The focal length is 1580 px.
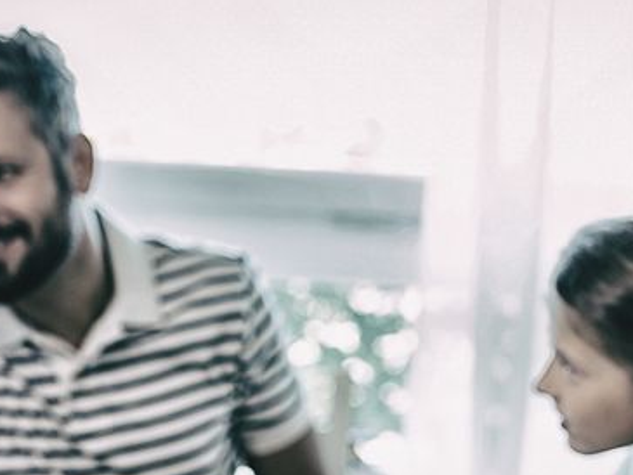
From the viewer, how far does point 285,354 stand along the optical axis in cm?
149

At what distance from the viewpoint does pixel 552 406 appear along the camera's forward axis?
5.00 ft

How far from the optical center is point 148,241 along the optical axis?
4.85 feet

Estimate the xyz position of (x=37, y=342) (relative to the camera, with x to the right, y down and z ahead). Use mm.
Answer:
(-249, 94, 1429)

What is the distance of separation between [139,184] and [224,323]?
6.2 inches

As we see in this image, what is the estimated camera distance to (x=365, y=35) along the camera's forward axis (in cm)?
151

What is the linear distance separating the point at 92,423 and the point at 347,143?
1.18ft

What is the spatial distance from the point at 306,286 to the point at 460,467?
0.23m

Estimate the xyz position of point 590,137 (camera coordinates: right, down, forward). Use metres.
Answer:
(0.26, -0.10, 1.51)

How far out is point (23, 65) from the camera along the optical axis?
1447mm

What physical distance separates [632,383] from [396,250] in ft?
0.90

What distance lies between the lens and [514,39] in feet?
4.92

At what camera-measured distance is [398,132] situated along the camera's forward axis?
1.52 m

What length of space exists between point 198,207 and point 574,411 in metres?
0.41

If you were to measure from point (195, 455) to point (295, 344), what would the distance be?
5.8 inches

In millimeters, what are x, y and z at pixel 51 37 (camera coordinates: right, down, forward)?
(-248, -188, 1497)

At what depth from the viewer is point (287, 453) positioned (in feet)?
4.89

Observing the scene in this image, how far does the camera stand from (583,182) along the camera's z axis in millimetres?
1515
